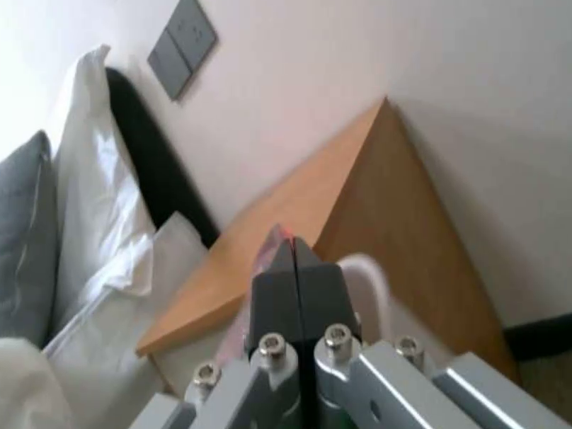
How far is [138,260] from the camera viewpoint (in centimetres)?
65.3

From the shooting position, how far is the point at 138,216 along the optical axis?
71.7cm

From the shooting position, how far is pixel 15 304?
1.952ft

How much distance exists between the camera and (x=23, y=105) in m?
1.021

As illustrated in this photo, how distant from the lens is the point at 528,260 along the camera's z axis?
1.837 ft

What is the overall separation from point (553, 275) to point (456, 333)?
0.679 ft

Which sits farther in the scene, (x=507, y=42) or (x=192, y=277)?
(x=192, y=277)

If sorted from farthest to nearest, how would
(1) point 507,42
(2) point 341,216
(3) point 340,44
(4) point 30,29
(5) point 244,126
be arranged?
(4) point 30,29 > (5) point 244,126 > (3) point 340,44 > (1) point 507,42 > (2) point 341,216

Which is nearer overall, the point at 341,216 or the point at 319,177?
the point at 341,216

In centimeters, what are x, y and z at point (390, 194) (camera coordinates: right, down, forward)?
(13.5, -2.0, 44.9)

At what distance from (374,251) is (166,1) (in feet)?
1.823

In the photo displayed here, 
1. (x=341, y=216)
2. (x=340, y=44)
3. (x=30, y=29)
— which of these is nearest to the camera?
(x=341, y=216)

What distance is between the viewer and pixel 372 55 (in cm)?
53.8

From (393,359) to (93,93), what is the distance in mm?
818

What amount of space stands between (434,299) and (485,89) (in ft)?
0.775

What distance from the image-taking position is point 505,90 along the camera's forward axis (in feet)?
1.576

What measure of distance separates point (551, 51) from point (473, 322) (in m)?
0.298

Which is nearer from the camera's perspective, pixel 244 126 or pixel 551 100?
pixel 551 100

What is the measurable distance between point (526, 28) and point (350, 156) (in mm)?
257

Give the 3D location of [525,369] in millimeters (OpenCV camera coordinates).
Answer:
(415, 201, 609)

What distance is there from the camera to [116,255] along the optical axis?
26.66 inches

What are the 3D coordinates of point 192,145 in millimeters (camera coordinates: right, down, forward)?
(-214, -119, 780)

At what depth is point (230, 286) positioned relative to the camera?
0.414 meters
